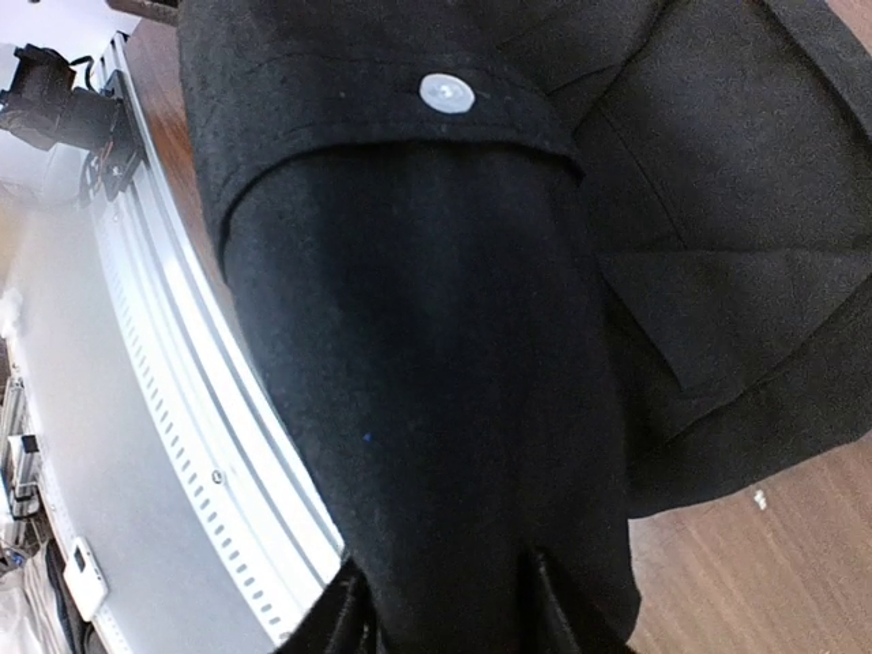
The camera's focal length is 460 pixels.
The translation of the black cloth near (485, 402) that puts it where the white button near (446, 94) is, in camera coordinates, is 7 mm left, 65 mm up and 13 mm forward.
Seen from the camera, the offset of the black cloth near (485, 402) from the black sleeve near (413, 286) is 13 mm right, 20 mm down and 3 mm forward.
